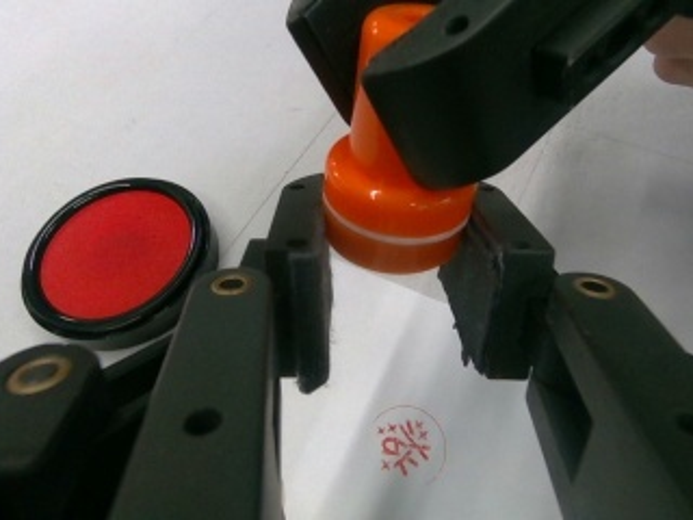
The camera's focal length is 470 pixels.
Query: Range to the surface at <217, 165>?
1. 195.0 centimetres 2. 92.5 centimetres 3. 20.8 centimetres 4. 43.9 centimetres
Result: 3
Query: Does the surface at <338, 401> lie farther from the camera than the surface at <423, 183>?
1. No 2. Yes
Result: 2
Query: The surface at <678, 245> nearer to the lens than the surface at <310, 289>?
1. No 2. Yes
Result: 1
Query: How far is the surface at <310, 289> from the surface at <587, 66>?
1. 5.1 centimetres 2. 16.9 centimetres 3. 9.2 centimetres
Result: 1
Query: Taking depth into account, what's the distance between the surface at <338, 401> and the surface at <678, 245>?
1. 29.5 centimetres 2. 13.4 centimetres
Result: 2
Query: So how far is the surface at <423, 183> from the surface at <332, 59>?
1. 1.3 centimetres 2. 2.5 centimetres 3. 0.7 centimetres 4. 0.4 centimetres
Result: 2
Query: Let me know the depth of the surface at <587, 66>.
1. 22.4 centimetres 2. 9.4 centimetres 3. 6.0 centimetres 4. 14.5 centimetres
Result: 3
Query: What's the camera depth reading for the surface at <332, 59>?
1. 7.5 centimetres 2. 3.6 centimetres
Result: 1
